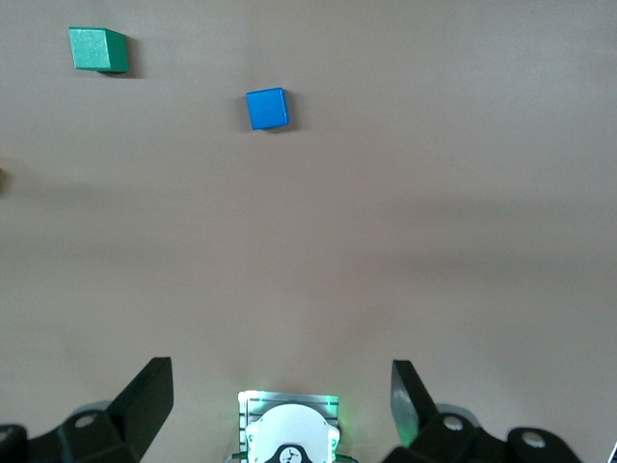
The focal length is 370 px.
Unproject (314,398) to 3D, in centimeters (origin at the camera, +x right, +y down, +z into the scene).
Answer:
(0.7, 32.4, 72.7)

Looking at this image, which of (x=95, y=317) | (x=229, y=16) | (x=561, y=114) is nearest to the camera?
(x=229, y=16)

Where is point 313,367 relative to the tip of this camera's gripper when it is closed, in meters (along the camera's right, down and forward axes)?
(0.016, 0.195, 0.540)

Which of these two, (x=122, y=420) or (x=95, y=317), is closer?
(x=122, y=420)

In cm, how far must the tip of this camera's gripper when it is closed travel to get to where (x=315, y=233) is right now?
45.7

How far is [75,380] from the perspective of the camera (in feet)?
2.374

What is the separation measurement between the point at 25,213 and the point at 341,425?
69.5 centimetres

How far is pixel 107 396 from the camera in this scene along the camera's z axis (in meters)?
0.736

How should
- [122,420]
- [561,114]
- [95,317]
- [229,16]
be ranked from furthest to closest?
[95,317], [561,114], [229,16], [122,420]

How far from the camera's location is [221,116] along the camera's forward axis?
0.558m

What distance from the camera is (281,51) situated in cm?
52.8

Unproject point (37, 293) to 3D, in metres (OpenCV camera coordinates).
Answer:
(-0.491, 0.109, 0.663)

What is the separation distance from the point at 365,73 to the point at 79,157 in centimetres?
45.9

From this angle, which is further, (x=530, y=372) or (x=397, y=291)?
(x=530, y=372)

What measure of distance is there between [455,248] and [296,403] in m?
0.422

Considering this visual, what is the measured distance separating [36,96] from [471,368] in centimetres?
86.2

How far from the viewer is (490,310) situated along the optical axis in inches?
25.88

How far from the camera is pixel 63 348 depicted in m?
0.700

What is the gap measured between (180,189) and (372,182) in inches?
12.02

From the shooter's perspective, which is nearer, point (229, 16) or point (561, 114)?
point (229, 16)

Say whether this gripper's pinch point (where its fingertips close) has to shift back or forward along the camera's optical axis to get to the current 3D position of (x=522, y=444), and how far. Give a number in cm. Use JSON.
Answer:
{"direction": "back", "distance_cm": 6.9}

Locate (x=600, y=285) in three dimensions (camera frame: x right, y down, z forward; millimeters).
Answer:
(499, 91, 638)

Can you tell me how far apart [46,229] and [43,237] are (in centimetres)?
1.8

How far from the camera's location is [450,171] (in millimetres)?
579

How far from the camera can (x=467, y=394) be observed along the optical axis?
0.718 m

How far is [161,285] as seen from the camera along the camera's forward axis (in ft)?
2.143

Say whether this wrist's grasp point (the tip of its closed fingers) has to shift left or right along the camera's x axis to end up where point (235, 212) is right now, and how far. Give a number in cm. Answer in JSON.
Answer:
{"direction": "left", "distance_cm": 11.1}
